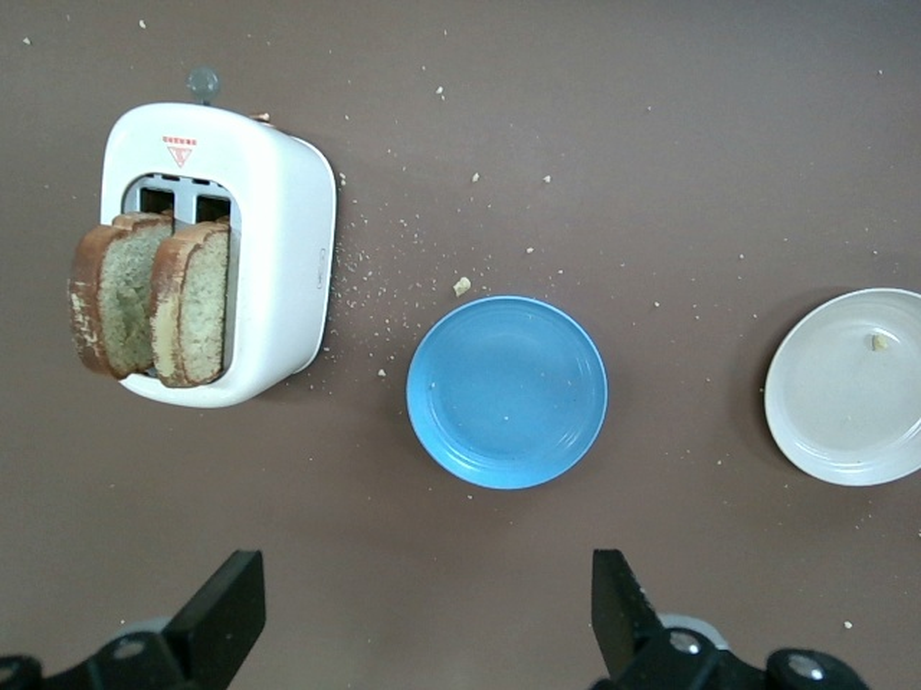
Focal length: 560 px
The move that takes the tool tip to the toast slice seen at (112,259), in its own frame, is 210 mm left, 103 mm up and 190 mm forward.
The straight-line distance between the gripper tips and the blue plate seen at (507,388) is 409 mm.
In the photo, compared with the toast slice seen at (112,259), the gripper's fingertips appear lower.
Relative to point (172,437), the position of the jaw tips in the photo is lower.
